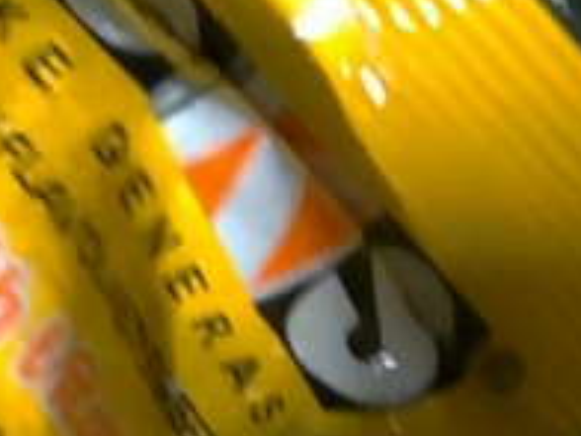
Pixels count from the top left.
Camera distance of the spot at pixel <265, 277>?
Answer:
8.2 cm
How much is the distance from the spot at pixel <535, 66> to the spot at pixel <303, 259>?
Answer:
2.5 cm
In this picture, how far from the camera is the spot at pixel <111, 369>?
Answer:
7.5 cm
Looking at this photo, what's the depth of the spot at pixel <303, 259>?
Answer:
8.4 cm
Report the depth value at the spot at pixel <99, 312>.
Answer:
7.5 cm
